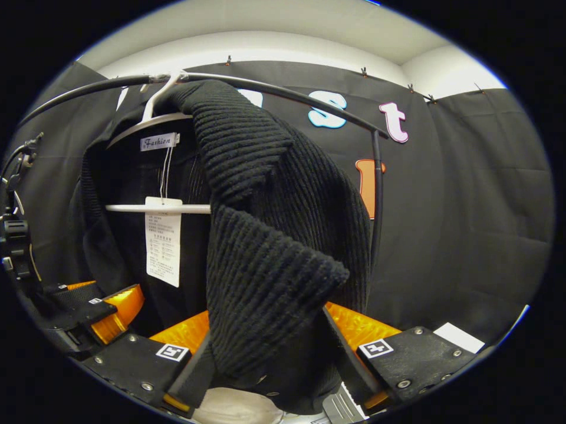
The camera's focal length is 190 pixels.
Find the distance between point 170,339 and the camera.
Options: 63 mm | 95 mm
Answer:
63 mm
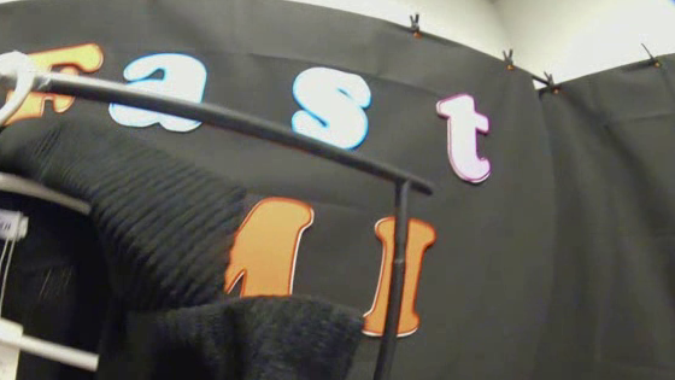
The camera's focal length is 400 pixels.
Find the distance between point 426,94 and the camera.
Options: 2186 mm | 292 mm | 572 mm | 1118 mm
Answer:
1118 mm
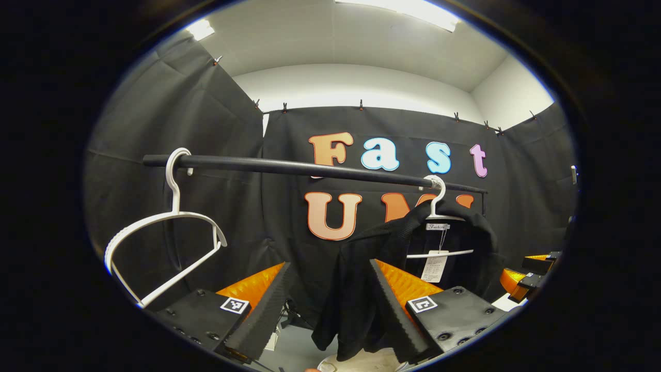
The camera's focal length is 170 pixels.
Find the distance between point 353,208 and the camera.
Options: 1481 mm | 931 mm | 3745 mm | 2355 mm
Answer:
931 mm
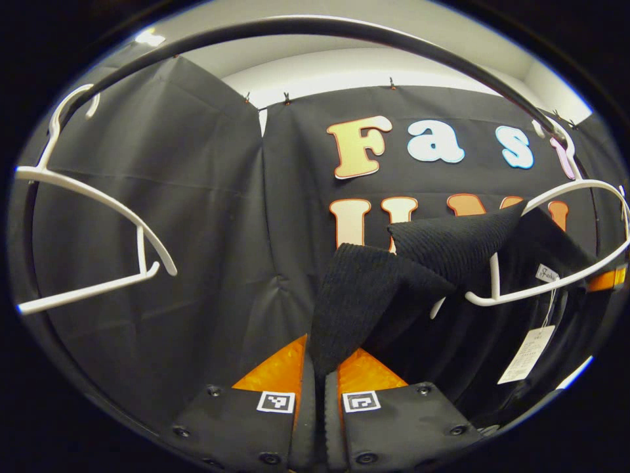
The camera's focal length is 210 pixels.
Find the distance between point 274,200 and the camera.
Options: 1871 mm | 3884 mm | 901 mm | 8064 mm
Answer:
901 mm
